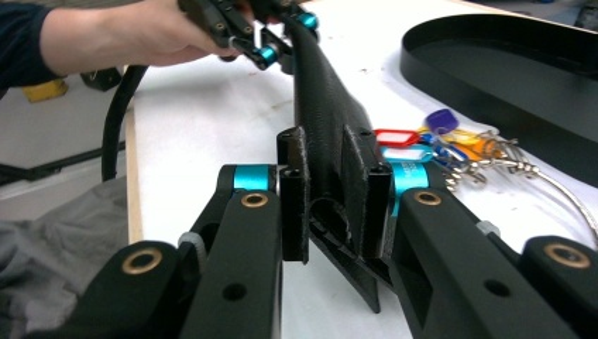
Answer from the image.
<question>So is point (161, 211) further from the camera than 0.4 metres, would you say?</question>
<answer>No.</answer>
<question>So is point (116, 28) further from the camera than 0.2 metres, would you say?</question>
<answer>Yes.</answer>
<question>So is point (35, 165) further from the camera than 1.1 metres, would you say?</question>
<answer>Yes.</answer>
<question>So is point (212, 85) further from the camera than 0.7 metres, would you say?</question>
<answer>No.</answer>
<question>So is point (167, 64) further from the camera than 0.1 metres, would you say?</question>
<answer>Yes.</answer>
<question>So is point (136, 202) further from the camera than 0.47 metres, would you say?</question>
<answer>No.</answer>
